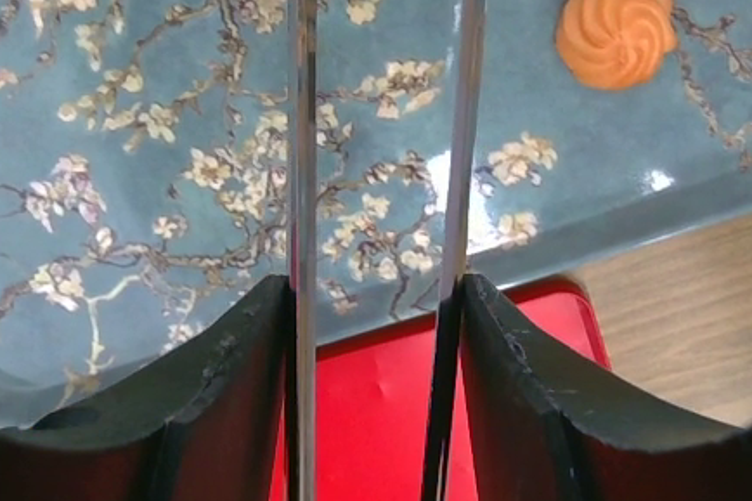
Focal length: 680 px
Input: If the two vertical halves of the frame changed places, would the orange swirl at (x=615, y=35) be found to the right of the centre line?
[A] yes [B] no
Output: [B] no
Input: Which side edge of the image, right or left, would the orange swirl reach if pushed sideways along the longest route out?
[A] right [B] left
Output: [B] left
